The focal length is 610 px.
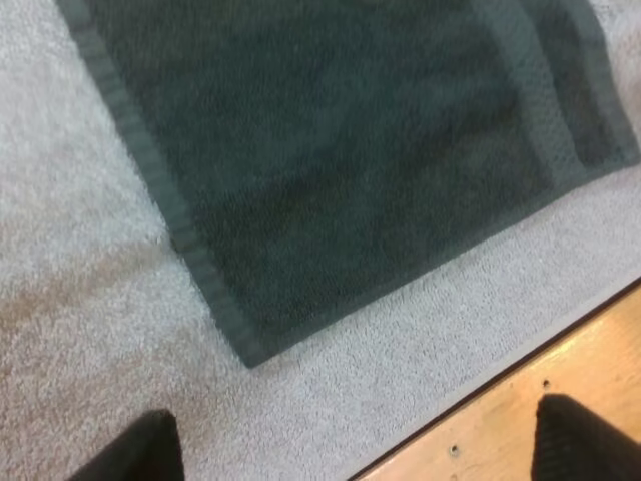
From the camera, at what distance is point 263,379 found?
0.30 metres

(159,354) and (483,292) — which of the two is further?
(483,292)

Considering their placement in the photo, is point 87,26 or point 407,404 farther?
point 407,404

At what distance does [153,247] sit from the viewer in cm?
28.9

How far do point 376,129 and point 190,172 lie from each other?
101 mm

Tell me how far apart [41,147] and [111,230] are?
0.156ft

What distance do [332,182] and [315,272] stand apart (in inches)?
1.87

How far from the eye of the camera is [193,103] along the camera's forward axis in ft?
0.98

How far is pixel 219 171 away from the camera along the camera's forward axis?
300 mm

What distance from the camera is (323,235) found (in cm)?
31.5

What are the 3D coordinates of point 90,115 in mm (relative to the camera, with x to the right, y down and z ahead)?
(-112, -63, 284)

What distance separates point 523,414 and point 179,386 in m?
0.19

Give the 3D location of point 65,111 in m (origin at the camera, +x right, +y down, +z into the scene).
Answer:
(-0.122, -0.064, 0.281)

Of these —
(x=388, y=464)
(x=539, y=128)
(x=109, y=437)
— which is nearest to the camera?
(x=109, y=437)

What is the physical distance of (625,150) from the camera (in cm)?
37.7

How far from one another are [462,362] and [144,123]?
205 millimetres

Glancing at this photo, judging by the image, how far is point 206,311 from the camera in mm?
295

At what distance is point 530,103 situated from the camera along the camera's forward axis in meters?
0.36

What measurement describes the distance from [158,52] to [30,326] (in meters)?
0.14

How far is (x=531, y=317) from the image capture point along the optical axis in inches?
13.76

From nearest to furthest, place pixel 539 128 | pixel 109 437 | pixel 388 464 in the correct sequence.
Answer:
pixel 109 437 < pixel 388 464 < pixel 539 128

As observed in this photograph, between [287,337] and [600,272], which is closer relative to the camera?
[287,337]

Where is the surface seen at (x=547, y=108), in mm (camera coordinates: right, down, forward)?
(126, -84, 362)
